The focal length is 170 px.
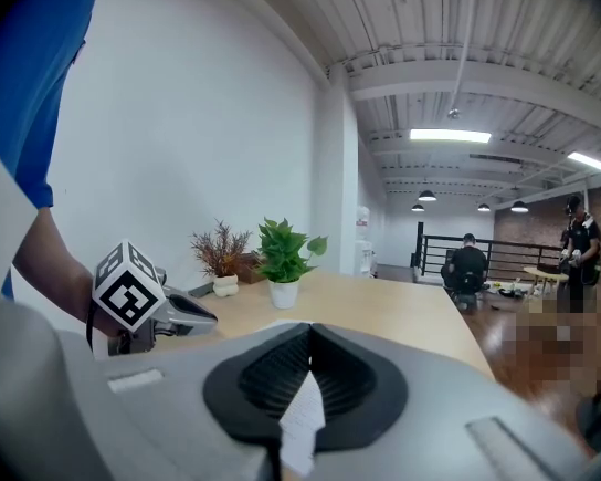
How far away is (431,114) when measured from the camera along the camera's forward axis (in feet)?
6.128

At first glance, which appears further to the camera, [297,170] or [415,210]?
[415,210]

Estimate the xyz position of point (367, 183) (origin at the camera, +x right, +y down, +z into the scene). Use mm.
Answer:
(1492, -1304, 3475)

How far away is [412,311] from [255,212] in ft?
3.016

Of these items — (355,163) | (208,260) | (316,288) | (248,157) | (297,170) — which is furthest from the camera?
(355,163)

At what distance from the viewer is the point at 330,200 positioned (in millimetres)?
1525

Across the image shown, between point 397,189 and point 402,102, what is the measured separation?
3446 mm

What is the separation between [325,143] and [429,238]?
2.950 metres

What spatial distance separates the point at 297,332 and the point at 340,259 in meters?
1.498

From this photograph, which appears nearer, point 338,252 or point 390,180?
point 338,252

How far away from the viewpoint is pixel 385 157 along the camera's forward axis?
3845 mm

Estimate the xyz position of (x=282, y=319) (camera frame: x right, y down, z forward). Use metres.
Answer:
(-0.057, 0.237, 0.477)

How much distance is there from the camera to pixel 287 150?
3.851 feet

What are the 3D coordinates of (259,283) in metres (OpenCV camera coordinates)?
(-0.201, 0.207, 0.784)

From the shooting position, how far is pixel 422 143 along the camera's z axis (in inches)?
102.97

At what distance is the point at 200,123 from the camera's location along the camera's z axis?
2.038 ft

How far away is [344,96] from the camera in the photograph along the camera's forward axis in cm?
140.9

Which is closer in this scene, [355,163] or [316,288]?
[316,288]

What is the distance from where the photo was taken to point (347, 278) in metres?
0.894

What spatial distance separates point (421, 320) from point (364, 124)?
339.6 cm

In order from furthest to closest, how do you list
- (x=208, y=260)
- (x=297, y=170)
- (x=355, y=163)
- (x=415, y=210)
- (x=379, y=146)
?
1. (x=415, y=210)
2. (x=379, y=146)
3. (x=355, y=163)
4. (x=297, y=170)
5. (x=208, y=260)

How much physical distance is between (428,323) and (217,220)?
0.947m

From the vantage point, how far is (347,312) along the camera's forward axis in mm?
509
